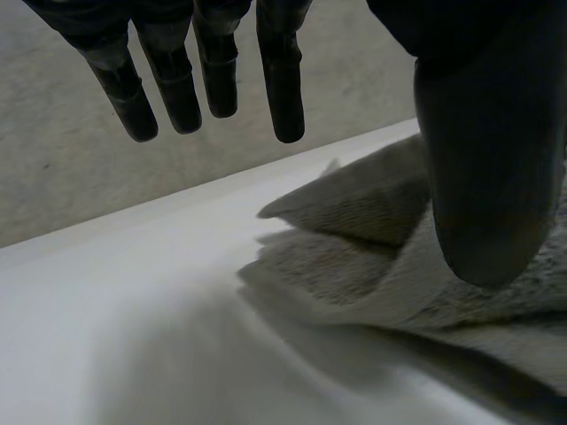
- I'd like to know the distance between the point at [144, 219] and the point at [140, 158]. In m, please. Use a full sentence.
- In the real scene, the point at [144, 219] and the point at [140, 158] are separated by 0.140 meters, point to point.
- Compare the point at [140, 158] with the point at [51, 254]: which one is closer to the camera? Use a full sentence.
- Comparing how far the point at [140, 158] and the point at [51, 254] are from the camera, the nearer is the point at [51, 254].
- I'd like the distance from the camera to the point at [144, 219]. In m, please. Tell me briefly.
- The point at [144, 219] sits 0.517 meters from the camera.
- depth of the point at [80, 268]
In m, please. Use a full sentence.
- From the lens, the point at [80, 268] is about 0.390 meters away.
